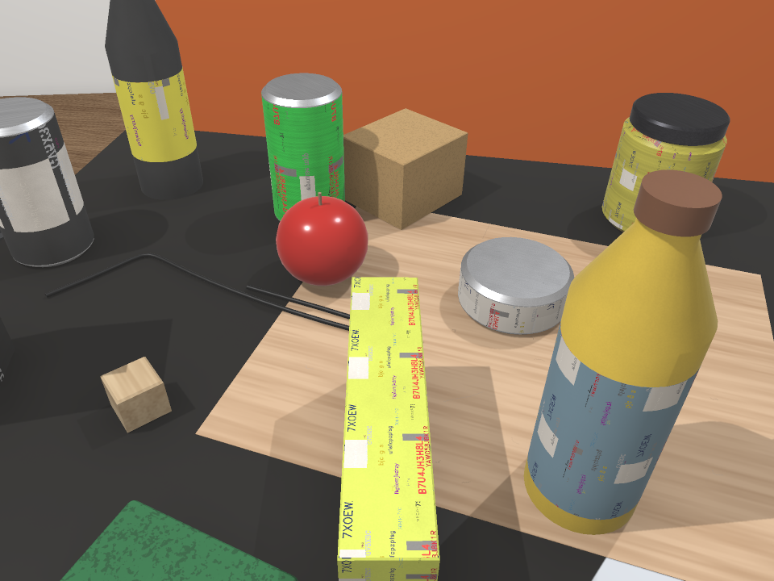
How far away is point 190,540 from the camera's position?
310 mm

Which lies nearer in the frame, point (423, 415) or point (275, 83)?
point (423, 415)

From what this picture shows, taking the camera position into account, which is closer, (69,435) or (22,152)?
(69,435)

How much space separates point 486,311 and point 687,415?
5.86 inches

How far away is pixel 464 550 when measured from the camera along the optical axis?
0.345 meters

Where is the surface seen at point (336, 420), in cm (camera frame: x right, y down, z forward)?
(-3.2, 8.3, 41.2)

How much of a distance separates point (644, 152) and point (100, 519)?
18.76 inches

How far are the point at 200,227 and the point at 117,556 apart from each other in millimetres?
336

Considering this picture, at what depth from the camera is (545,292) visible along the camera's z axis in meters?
0.462

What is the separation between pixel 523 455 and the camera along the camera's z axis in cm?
39.4

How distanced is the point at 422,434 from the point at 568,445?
7.9cm

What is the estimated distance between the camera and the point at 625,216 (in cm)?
57.2

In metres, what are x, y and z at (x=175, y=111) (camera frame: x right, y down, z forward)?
(-0.189, -0.160, 0.576)

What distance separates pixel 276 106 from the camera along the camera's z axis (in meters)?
0.510

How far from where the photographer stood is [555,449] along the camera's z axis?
0.330 meters

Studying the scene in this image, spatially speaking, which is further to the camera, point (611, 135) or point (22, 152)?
point (611, 135)

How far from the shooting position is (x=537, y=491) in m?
0.360

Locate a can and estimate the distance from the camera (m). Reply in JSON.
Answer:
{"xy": [304, 138], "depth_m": 0.522}
